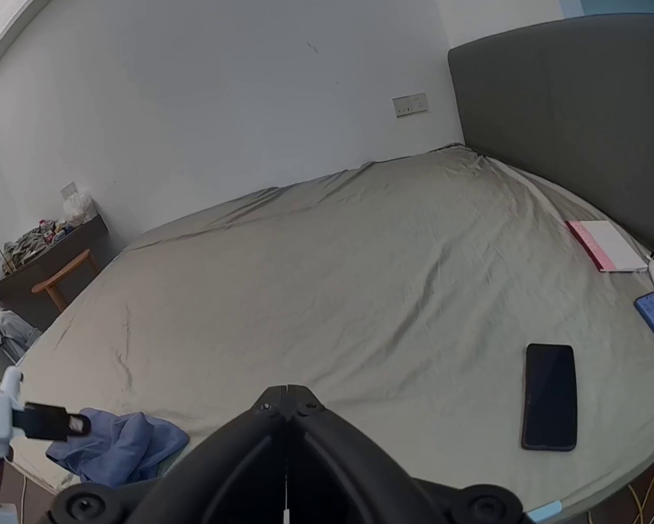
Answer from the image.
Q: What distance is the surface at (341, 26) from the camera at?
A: roughly 110.7 cm
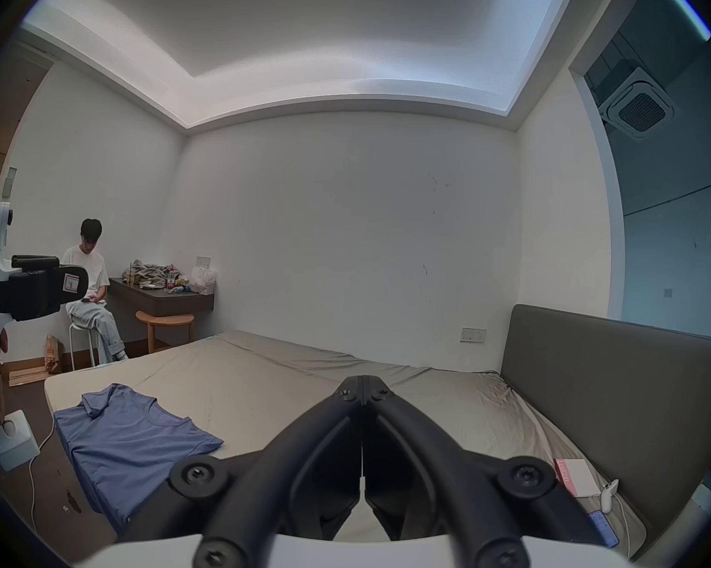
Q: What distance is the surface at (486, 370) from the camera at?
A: roughly 142.3 cm
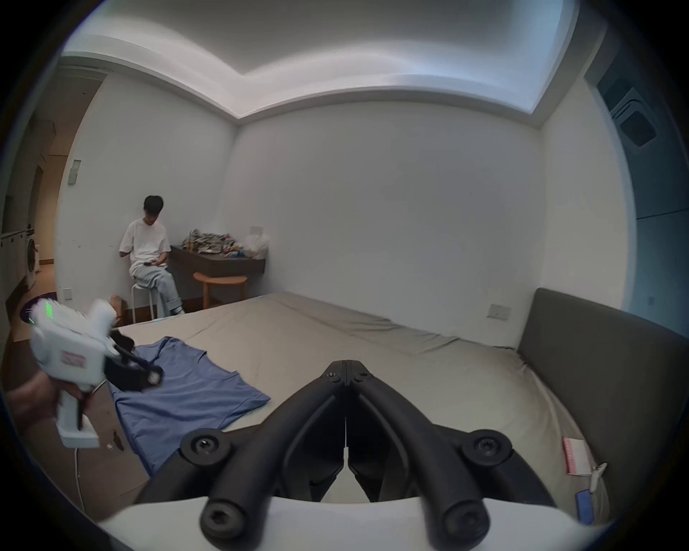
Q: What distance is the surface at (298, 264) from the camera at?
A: roughly 173.1 cm
